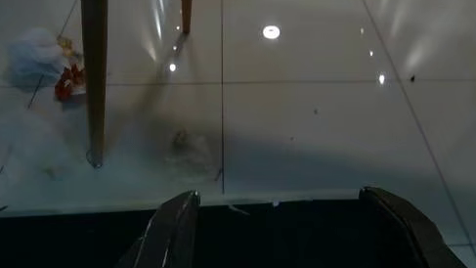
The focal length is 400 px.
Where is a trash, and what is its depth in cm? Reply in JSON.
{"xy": [36, 54], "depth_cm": 112.1}
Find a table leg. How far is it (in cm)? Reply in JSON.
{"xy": [92, 24], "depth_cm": 69.6}
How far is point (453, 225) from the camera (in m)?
0.863
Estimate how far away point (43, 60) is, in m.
1.126
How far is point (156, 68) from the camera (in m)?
1.170
